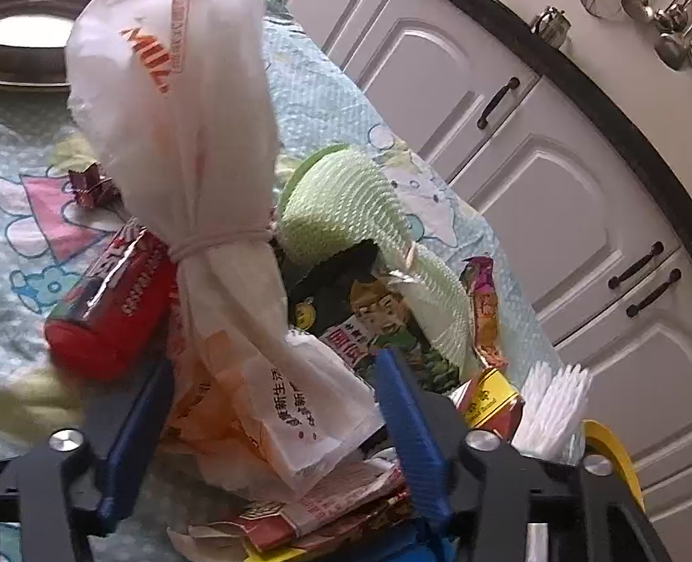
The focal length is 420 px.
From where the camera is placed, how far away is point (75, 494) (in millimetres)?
57

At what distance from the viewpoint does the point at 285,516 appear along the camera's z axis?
0.325 feet

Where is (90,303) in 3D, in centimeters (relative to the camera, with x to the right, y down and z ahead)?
(-7.7, 0.8, 11.0)

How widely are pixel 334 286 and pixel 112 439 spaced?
0.096 metres

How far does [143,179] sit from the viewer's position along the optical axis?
0.105m

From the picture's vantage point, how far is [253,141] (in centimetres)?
11.3

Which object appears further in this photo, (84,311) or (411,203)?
(411,203)

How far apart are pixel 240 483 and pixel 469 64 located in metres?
0.853

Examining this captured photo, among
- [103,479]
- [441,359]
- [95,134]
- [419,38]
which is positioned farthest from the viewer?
[419,38]

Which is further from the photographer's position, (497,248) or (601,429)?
(601,429)

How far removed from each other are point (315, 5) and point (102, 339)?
3.712ft

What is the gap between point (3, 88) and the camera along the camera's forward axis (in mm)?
140

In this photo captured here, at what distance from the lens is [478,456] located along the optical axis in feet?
0.250

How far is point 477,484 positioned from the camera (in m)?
0.072

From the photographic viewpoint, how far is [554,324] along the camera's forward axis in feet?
2.476

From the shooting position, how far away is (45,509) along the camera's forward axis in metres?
0.049

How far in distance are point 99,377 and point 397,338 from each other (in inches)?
4.18

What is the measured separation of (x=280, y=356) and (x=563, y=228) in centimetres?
74.3

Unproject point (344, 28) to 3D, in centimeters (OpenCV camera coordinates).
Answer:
(2.0, -62.7, 91.4)

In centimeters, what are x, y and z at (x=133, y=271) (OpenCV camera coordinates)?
(-6.7, -0.3, 12.2)

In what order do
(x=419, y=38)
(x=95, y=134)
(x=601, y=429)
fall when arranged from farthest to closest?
(x=419, y=38)
(x=601, y=429)
(x=95, y=134)

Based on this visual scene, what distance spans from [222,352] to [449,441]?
6.3 cm

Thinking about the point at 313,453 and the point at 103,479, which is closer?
the point at 103,479
